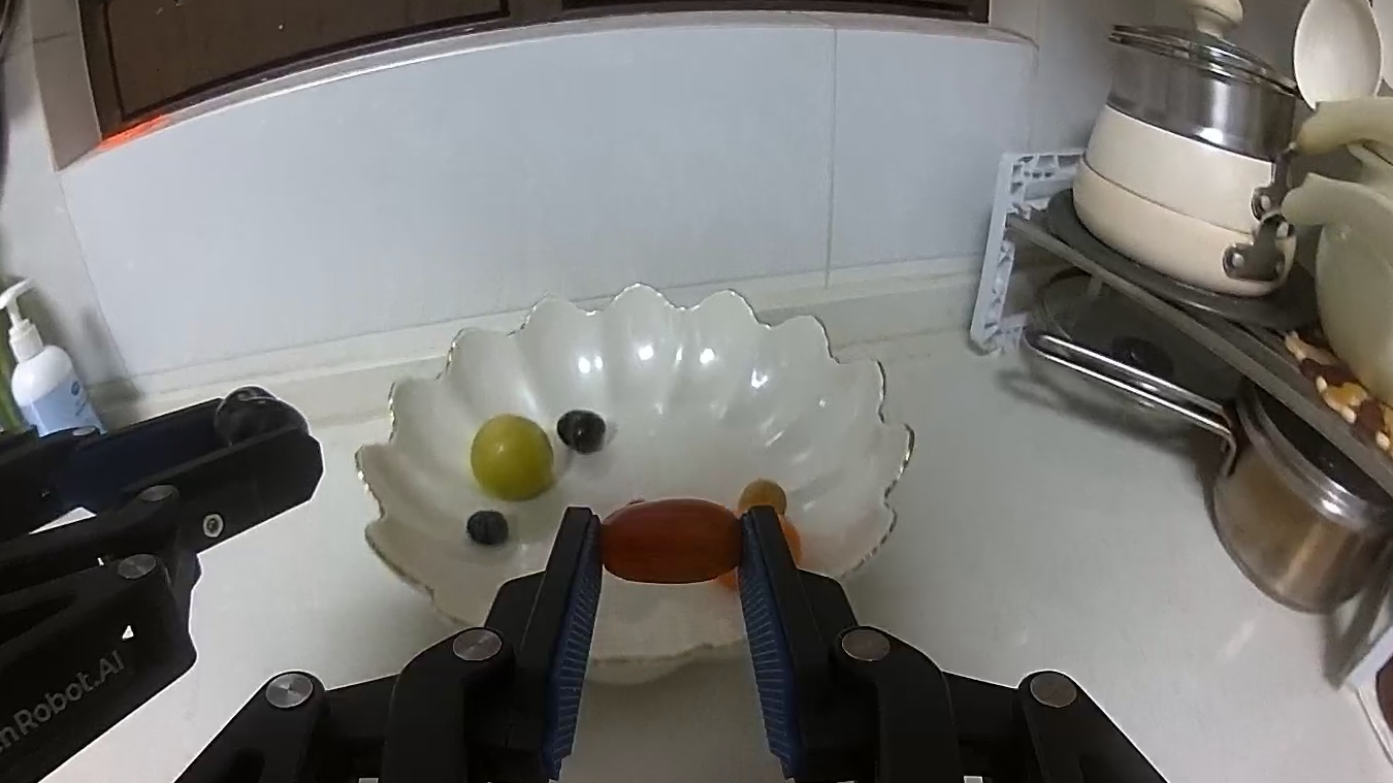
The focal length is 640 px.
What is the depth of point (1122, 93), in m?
0.305
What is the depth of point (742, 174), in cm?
42.6
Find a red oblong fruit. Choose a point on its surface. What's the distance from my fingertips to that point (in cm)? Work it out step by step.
Where the fingertips would meet: pixel (674, 527), depth ≈ 12.9 cm
Red oblong fruit: pixel (679, 540), depth ≈ 11.9 cm
Forward = object depth - fingertip depth = 11.9 - 12.9 = -1.0 cm
Right of the fingertips ≈ 0.1 cm
Down from the fingertips ≈ 0.0 cm
Distance = √(forward² + right² + down²) = √((-1.0)² + 0.1² + 0.0²) = 1.0 cm
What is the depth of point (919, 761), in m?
0.051
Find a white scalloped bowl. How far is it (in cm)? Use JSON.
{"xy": [713, 400], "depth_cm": 41.5}
